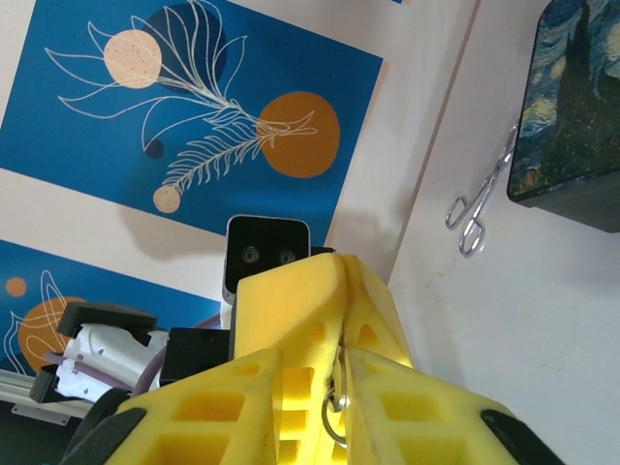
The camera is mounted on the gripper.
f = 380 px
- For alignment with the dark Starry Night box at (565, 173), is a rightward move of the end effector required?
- Yep.
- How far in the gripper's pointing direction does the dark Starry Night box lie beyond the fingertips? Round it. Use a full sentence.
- The dark Starry Night box lies ahead of the gripper tips, along the gripper axis, by 0.16 m.
